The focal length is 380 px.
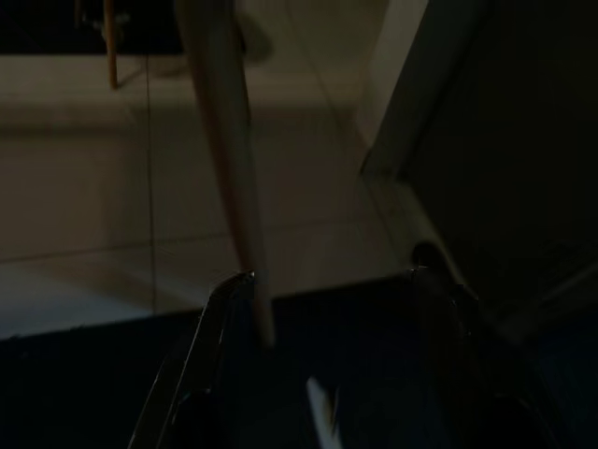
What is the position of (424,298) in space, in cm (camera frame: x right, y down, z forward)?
(3.3, 2.1, 9.8)

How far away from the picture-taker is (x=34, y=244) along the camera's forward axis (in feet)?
2.701

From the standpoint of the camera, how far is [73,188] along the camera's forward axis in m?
0.904

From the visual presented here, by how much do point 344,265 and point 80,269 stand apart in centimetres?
57.4

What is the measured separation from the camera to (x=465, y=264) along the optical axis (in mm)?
871

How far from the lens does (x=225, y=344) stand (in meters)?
0.077

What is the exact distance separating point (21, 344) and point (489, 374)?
2.750 feet

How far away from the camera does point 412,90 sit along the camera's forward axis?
860 mm

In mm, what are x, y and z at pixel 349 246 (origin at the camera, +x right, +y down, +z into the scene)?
(126, 64, 901)

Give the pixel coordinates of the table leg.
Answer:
(228, 168)

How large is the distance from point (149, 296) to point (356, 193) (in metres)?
0.567

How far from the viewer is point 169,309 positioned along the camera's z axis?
77.2cm

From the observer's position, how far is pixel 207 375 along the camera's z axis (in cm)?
7.0

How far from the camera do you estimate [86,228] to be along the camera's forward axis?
0.855 metres

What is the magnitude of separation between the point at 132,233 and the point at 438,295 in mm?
875

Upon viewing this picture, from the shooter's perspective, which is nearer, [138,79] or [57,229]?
[57,229]

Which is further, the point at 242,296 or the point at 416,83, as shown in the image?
the point at 416,83
